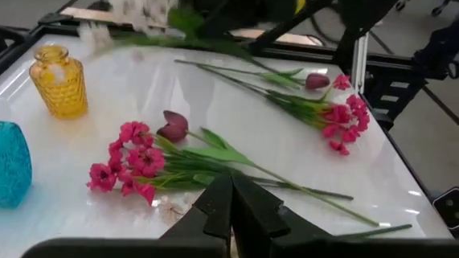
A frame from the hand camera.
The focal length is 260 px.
Query: Where should a text box go to avoid covering the yellow vase, left or right?
Result: right
Query: The yellow vase sits toward which compass direction, west or east, if this photo was taken with the camera level and looking south?
Result: east
